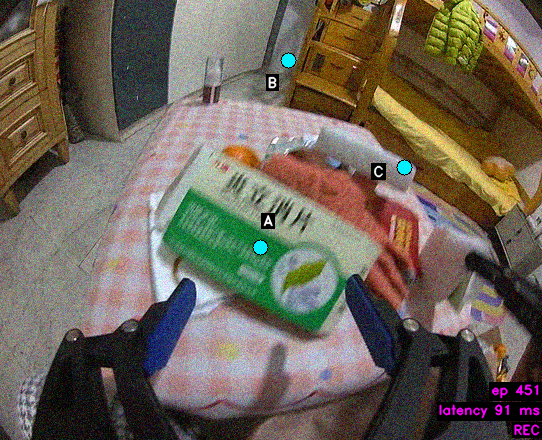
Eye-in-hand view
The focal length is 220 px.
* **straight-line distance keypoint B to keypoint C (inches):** 109.1
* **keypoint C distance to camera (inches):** 7.3
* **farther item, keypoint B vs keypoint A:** keypoint B
